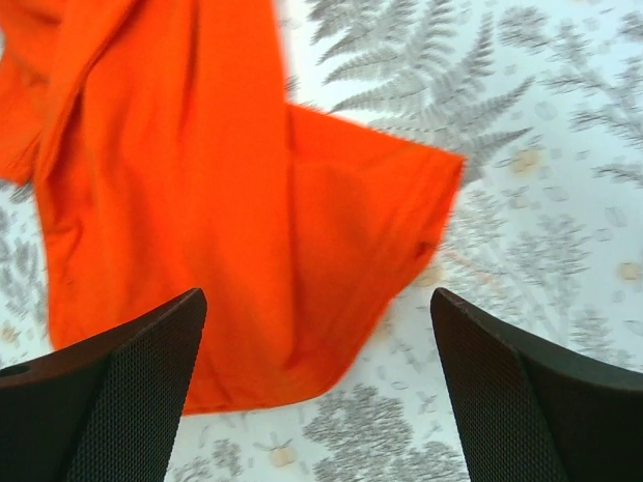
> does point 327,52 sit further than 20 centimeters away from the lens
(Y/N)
Y
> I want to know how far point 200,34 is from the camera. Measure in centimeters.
Approx. 22.3 centimeters
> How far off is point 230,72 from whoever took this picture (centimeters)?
Approx. 22.3 centimeters
